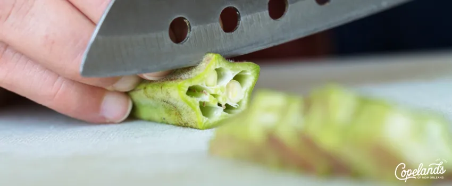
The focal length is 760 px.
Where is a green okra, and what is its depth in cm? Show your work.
Pixel: (197, 93)
Endpoints: (132, 111), (257, 79)
Size in pixels = √((257 − 132)² + (111 − 79)²) = 129 px
Actual size ≈ 3.7 cm
Distance = focal length × actual size / size in pixels = 760 × 3.7 / 129 = 21.8 cm
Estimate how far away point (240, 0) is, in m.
0.23
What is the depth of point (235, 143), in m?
0.18
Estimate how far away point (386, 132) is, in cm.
15.8
